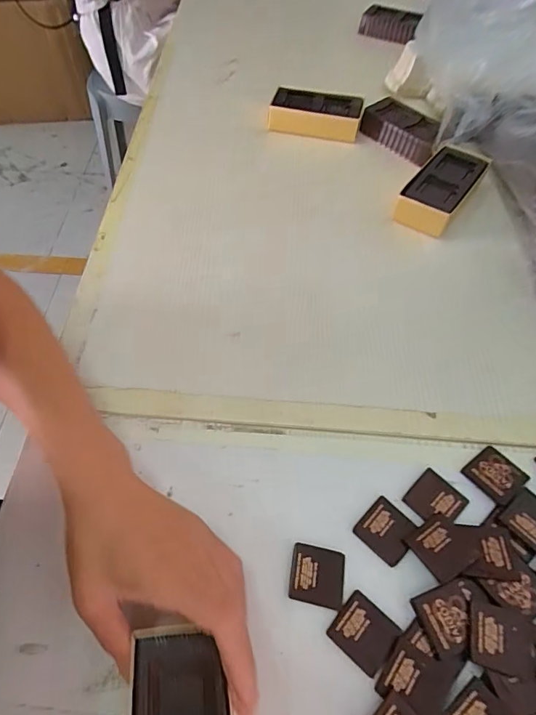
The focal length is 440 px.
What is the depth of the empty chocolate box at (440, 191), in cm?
47.7
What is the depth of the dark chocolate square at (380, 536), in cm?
30.4
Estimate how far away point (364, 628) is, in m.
0.271
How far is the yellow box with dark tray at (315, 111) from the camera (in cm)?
56.5
